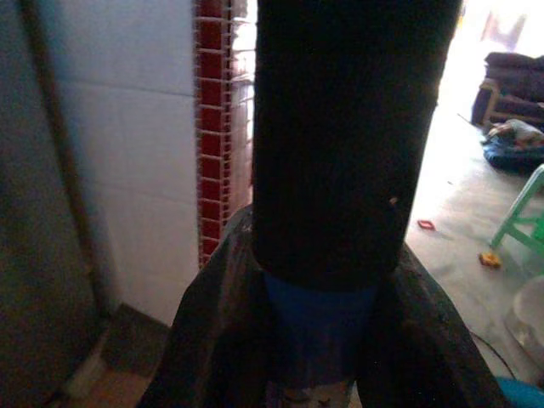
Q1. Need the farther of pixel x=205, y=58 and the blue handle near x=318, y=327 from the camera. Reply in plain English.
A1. In this photo, of pixel x=205, y=58 and the blue handle near x=318, y=327, the more distant one is pixel x=205, y=58.

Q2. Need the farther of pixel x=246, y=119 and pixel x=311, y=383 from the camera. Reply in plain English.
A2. In this photo, of pixel x=246, y=119 and pixel x=311, y=383, the more distant one is pixel x=246, y=119.

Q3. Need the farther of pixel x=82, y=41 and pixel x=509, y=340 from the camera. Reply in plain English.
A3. In this photo, of pixel x=82, y=41 and pixel x=509, y=340, the more distant one is pixel x=509, y=340.

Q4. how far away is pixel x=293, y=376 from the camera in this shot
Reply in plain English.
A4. Pixel x=293, y=376 appears at a camera distance of 7.0 cm.

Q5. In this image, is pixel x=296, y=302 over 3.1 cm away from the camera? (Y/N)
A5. Y

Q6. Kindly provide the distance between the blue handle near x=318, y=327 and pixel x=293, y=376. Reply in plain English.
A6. The segment joining the blue handle near x=318, y=327 and pixel x=293, y=376 has a length of 1.5 cm.

